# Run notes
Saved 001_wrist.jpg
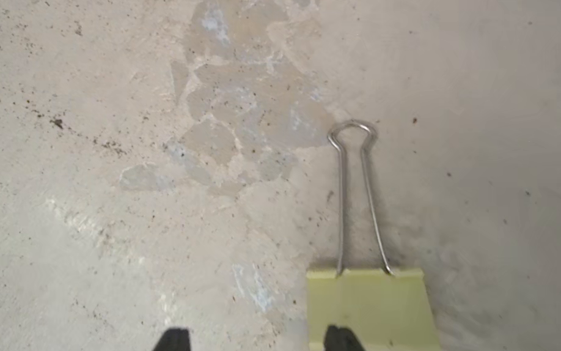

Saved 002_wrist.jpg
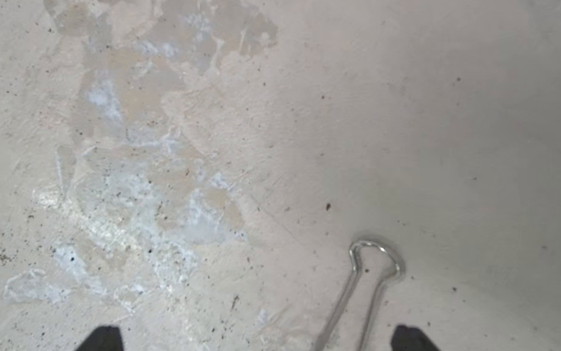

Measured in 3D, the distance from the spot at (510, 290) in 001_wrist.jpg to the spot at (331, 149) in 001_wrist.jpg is 9.7 cm.
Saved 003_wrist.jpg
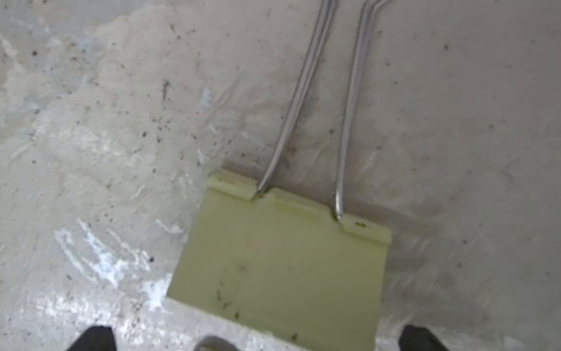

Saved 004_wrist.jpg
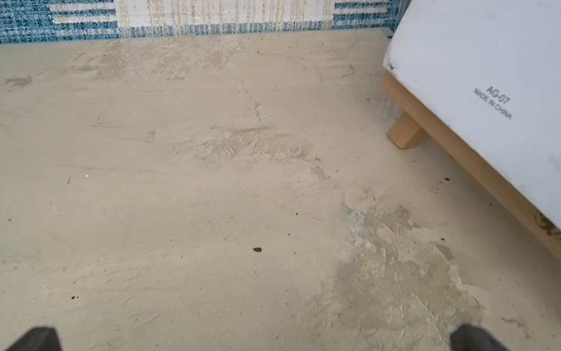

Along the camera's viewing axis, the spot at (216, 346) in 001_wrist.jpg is 19.9 cm out.
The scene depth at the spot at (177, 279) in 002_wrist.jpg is 18.7 cm.
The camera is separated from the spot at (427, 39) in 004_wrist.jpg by 25.9 cm.
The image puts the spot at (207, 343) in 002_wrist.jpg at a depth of 18.4 cm.
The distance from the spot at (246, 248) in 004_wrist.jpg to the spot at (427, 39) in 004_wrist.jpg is 16.6 cm.
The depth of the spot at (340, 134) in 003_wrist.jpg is 11.7 cm.
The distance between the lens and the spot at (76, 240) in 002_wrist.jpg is 19.2 cm.
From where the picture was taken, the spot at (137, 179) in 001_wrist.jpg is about 21.4 cm away.
